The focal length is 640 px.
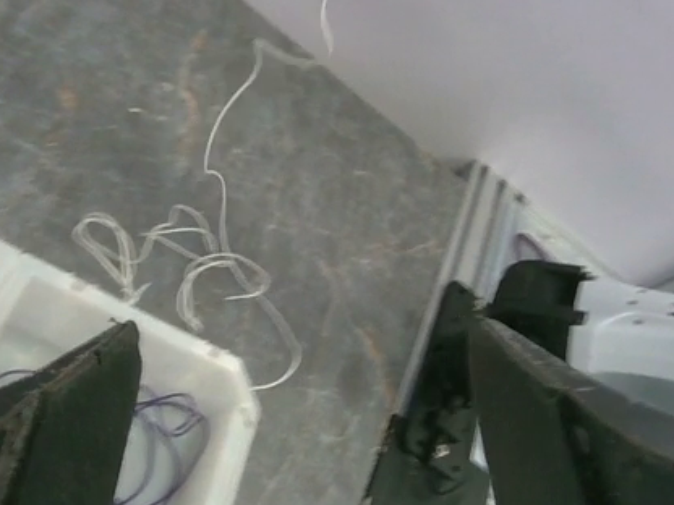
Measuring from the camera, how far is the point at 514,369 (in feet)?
0.39

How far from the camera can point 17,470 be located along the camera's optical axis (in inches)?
3.37

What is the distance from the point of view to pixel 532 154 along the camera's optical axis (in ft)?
2.51

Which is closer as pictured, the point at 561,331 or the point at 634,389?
the point at 561,331

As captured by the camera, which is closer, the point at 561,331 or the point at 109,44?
the point at 561,331

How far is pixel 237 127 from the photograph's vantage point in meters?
0.59

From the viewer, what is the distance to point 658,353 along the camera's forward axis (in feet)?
1.49

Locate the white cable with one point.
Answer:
(208, 258)

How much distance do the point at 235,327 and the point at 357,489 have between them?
15.5cm

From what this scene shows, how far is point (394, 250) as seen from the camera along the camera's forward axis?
63.6 cm

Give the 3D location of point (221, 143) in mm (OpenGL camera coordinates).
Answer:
(-106, 99, -574)

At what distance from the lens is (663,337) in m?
0.45

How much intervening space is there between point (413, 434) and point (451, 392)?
0.188 feet

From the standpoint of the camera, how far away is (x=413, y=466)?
20.41 inches

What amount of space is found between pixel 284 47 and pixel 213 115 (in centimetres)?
15.6

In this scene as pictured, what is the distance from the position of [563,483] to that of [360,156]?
23.46 inches

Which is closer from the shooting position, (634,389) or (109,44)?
(109,44)

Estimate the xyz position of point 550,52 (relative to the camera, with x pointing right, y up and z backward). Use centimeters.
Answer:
(22.4, 21.1, -67.8)
